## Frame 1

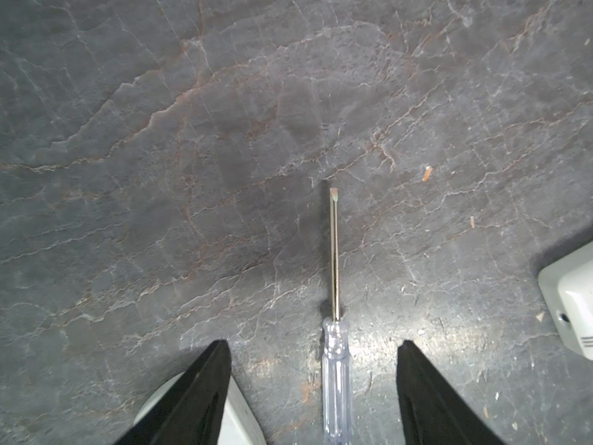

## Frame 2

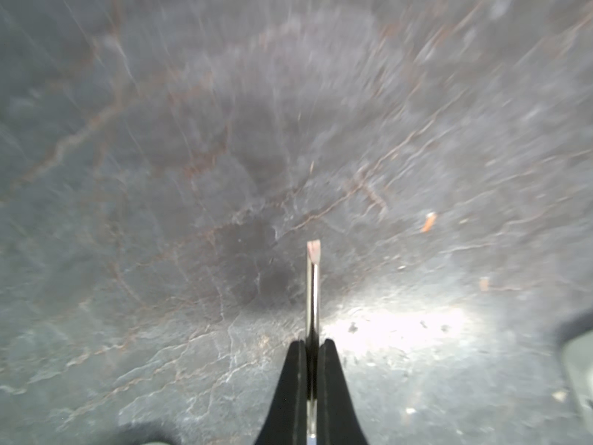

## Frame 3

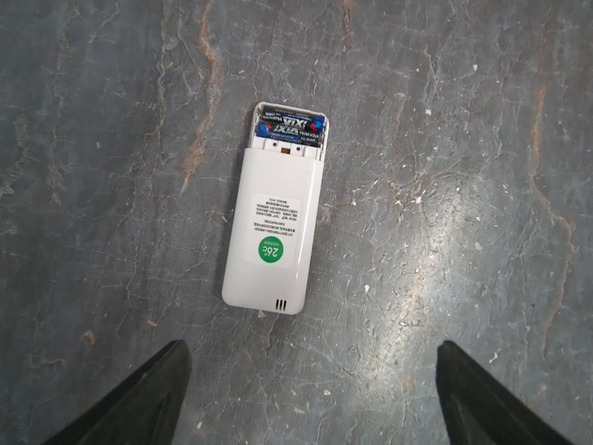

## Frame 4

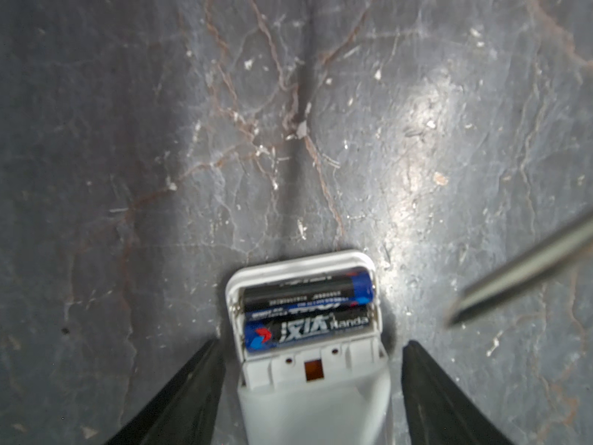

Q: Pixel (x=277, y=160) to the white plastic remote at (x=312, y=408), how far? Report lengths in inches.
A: Roughly 3.1 inches.
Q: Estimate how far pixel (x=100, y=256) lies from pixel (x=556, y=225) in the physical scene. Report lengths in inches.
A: Roughly 6.9 inches.
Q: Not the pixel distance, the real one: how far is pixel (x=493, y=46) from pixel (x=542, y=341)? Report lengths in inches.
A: Roughly 4.6 inches.
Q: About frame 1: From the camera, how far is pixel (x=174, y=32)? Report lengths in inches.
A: Roughly 5.5 inches.
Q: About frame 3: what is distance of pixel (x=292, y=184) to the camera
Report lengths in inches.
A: Roughly 6.4 inches.
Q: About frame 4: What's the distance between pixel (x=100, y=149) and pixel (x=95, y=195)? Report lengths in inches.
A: Roughly 0.6 inches.
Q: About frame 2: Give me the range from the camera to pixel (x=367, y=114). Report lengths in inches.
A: Roughly 4.0 inches.
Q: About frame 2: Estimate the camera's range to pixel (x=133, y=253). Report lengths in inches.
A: Roughly 4.6 inches.
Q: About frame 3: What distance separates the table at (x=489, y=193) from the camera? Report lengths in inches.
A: Roughly 7.1 inches.
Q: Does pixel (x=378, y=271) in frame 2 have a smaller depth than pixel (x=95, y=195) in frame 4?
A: No.
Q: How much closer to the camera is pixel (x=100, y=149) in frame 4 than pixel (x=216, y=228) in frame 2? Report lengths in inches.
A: 1.1 inches.
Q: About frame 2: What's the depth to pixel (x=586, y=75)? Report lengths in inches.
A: Roughly 3.8 inches.
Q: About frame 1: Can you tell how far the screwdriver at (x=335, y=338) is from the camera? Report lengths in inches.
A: Roughly 5.5 inches.
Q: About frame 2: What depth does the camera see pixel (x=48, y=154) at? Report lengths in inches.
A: Roughly 4.3 inches.
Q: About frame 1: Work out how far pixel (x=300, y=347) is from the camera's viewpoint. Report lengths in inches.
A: Roughly 6.0 inches.
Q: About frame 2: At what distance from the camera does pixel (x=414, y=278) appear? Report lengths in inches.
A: Roughly 4.5 inches.
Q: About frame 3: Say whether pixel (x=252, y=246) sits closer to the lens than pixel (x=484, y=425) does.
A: No.
